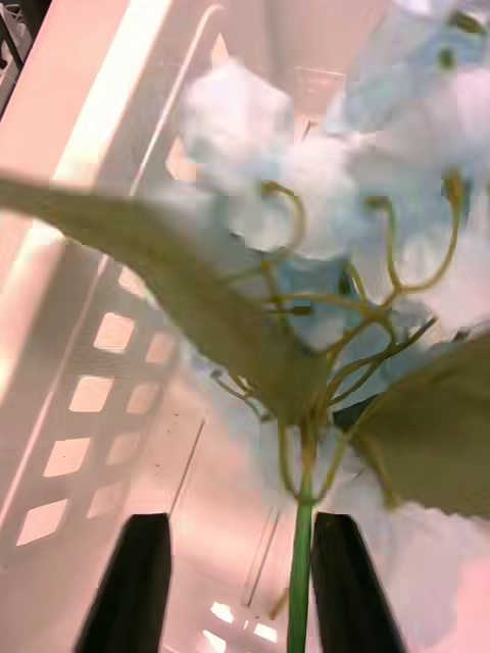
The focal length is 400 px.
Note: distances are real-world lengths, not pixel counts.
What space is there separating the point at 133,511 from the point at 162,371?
0.075 m

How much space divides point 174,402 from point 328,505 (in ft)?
0.307

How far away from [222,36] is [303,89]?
0.247ft

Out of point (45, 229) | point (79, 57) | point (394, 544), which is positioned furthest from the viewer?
point (79, 57)

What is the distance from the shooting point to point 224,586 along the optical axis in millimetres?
193

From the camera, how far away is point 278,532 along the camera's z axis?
194 mm

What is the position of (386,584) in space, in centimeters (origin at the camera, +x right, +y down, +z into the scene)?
(6.6, 11.8, 18.1)

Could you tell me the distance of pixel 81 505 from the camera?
0.173 m

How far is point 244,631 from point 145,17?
0.849 ft

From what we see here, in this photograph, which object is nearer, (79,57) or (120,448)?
(120,448)

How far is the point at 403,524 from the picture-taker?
18.5 centimetres

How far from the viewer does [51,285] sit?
0.409 feet

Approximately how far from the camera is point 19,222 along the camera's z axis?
270mm

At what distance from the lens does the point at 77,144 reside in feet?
0.430

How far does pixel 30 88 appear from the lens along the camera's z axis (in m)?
0.291

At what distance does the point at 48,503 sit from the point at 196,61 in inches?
7.24

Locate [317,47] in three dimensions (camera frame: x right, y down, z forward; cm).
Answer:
(4.0, -15.1, 21.3)

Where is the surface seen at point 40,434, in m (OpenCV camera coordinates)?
(-0.070, 0.037, 0.137)

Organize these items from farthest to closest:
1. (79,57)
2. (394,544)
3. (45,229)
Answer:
(79,57) > (394,544) > (45,229)

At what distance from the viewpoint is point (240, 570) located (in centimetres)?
19.3

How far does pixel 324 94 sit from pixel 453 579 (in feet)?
0.844

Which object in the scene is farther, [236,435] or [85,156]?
[236,435]

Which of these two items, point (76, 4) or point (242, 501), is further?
point (76, 4)
